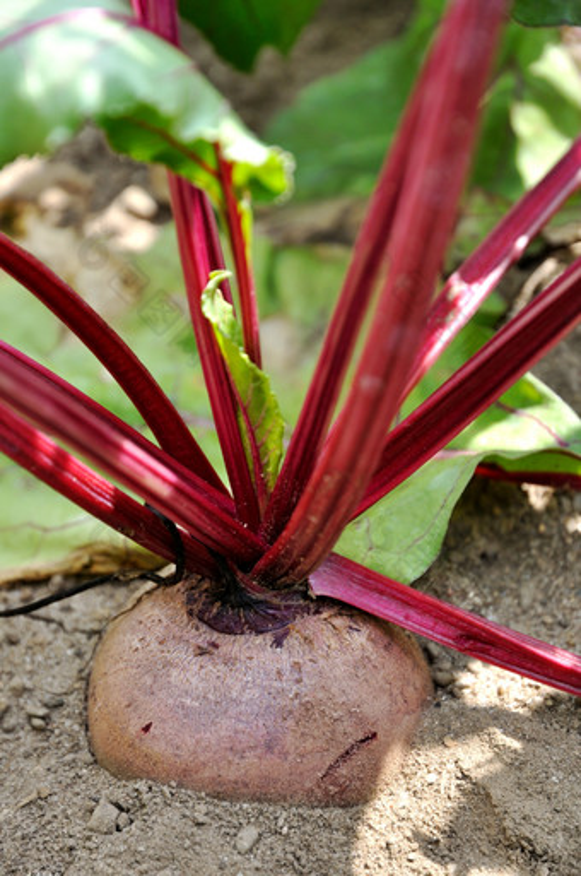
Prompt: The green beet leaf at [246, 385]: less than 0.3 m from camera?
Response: No.

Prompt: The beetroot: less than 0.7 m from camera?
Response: Yes.

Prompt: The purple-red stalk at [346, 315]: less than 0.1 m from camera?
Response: No.

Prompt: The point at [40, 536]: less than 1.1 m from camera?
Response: Yes.

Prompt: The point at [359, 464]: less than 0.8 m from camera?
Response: Yes.

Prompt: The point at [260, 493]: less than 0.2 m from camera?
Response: No.

